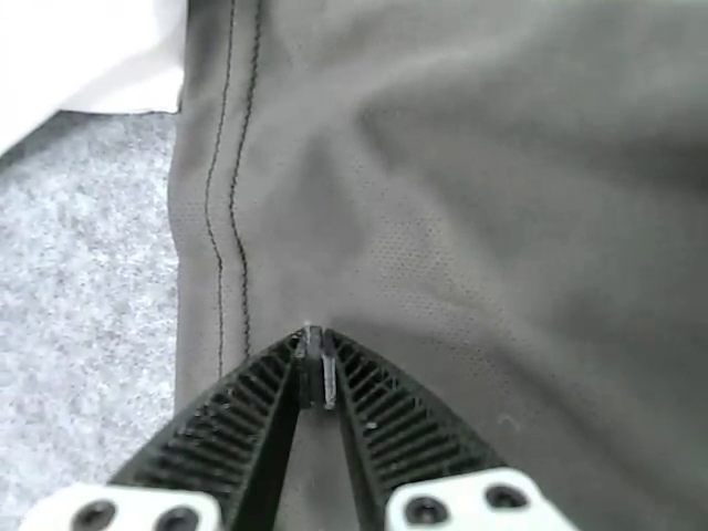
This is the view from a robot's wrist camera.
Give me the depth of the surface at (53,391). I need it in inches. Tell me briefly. 5.6 inches.
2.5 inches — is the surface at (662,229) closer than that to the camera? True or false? False
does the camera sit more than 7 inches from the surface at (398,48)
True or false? False
